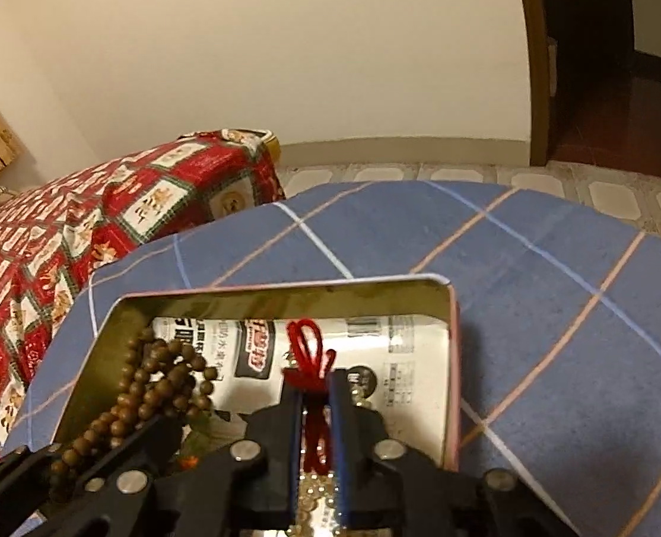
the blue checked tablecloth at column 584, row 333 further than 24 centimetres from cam nope
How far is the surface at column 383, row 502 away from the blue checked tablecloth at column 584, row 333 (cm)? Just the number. 14
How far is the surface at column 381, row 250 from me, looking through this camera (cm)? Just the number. 22
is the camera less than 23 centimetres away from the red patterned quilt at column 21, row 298 nope
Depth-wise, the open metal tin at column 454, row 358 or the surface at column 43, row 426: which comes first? open metal tin at column 454, row 358
